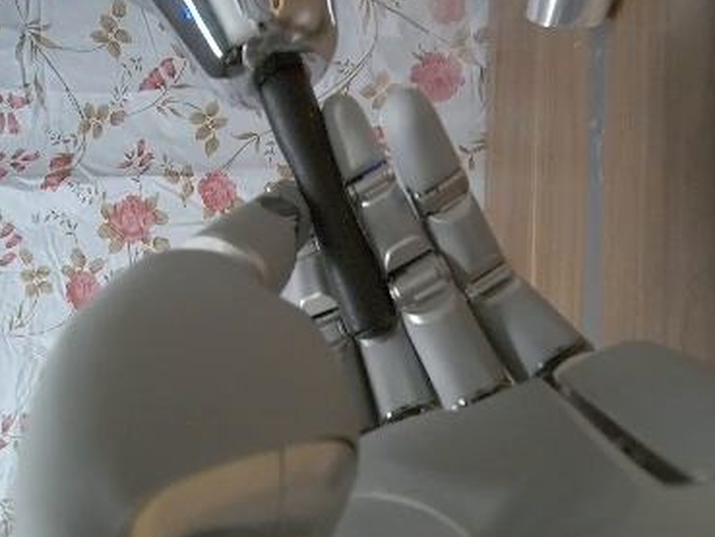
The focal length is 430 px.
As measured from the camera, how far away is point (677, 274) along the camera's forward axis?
0.627 feet

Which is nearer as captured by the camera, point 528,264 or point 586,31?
point 586,31

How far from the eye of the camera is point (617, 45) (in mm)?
249

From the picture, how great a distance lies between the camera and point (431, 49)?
0.56 metres

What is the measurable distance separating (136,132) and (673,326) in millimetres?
613

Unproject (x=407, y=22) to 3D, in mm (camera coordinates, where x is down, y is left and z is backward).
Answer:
(-283, -62, -572)

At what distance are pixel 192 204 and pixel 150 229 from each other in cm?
6.3

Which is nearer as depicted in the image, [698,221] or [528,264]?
[698,221]

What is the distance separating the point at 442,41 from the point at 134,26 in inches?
15.95

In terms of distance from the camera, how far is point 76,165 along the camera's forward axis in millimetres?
574

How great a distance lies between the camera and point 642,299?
214 millimetres

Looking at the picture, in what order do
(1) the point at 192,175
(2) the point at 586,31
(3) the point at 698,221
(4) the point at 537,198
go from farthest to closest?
(1) the point at 192,175 > (4) the point at 537,198 > (2) the point at 586,31 > (3) the point at 698,221

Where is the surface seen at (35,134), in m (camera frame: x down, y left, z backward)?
(-0.165, 0.438, -0.590)

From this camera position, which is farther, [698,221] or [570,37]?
[570,37]

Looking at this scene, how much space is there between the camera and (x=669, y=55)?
0.20 m

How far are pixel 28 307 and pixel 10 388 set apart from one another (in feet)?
0.32

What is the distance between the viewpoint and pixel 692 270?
0.596 ft

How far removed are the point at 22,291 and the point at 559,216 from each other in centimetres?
63.3

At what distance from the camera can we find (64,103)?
590 mm

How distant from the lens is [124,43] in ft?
1.94

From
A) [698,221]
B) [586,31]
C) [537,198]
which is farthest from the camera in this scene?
[537,198]

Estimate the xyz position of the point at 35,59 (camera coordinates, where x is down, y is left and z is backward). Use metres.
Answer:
(-0.256, 0.434, -0.592)

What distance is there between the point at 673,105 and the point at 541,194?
0.487ft
